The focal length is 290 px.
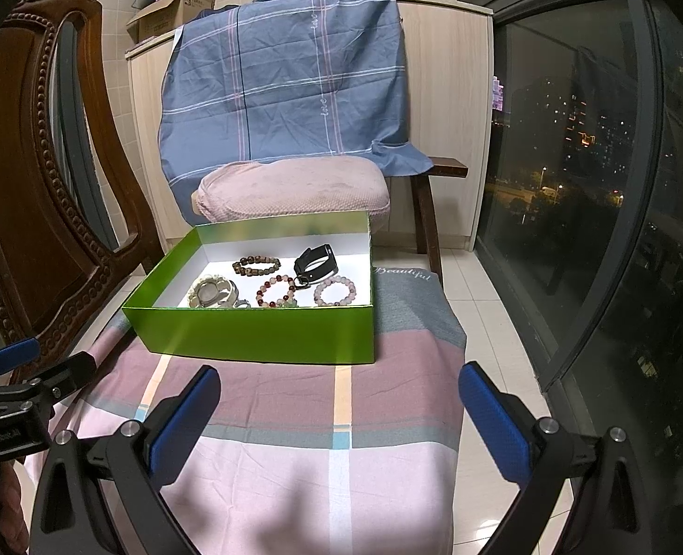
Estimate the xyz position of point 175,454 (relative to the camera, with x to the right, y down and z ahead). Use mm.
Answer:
(-49, 52, 62)

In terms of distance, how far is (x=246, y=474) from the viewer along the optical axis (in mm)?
179

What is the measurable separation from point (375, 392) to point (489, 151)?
113.8cm

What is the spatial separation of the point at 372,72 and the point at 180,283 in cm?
92.2

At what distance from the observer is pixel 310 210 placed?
43.1 cm

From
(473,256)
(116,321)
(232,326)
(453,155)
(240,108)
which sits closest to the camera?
(232,326)

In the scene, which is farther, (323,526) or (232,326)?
(232,326)

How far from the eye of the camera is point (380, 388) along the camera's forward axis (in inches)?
9.50

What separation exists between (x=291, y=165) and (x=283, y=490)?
25.83 inches

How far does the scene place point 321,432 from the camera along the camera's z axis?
21.1 centimetres

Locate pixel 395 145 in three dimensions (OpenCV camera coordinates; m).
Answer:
(0.193, -0.472, 0.942)

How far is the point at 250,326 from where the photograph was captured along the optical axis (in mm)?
244

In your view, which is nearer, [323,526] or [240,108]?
[323,526]

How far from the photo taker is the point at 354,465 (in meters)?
0.185

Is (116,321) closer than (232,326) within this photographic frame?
No

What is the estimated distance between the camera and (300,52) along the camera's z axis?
786 mm

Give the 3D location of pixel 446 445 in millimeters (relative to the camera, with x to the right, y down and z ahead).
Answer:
(86, 136, 194)

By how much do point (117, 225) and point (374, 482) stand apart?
4.734ft

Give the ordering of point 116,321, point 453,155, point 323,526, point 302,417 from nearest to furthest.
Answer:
point 323,526
point 302,417
point 116,321
point 453,155

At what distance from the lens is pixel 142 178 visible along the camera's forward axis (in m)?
1.087

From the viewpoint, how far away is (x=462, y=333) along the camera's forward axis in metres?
0.321

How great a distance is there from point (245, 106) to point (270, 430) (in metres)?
1.052

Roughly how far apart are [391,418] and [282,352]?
11.7cm
